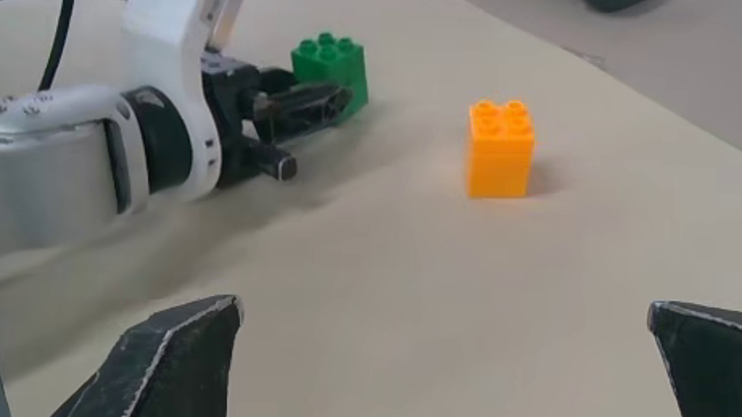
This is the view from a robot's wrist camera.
the yellow-orange cube at (499, 127) tip-to-tip length	47 millimetres.
required jaw opening for the yellow-orange cube at (499, 127)	32 millimetres.
the yellow-orange cube at (499, 127) distance from lens	319 millimetres.
the green cube at (325, 58) camera range	359 millimetres.
